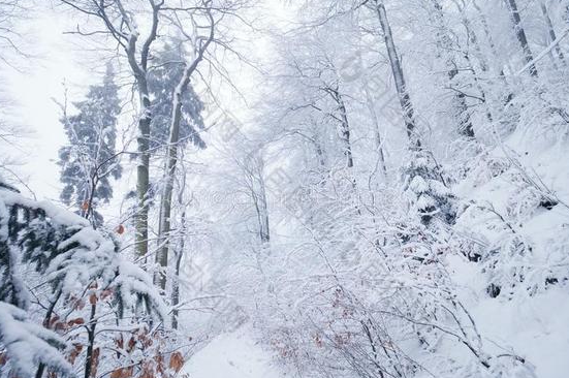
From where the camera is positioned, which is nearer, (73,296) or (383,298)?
(73,296)

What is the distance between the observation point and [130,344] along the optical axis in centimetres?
268

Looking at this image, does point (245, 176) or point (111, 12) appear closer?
point (111, 12)

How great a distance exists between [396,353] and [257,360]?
23.5ft

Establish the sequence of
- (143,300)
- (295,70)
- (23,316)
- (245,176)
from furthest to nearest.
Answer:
(245,176) → (295,70) → (143,300) → (23,316)

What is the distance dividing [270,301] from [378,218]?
544cm

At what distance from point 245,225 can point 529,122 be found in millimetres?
17482

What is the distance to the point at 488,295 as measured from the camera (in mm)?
3712

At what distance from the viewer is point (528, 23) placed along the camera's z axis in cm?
1581

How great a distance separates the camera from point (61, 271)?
1779mm

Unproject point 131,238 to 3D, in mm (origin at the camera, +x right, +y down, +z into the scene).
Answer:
(-2089, 668, 4308)

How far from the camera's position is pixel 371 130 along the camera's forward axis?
14784mm

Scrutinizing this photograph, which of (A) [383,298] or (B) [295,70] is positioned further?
(B) [295,70]

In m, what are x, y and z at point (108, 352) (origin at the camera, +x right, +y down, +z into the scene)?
(-1.70, 1.58, 3.06)

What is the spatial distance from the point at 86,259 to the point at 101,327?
1180 mm

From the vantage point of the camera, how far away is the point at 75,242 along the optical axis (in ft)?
6.43

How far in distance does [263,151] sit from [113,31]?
381 inches

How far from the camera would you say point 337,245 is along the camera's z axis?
441 cm

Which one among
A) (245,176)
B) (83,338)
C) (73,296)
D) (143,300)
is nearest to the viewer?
(143,300)

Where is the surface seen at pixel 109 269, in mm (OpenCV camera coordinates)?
(-1079, 494, 1952)

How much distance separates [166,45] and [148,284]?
14.0m

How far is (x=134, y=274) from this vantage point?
2.05m

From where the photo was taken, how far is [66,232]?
1.98m
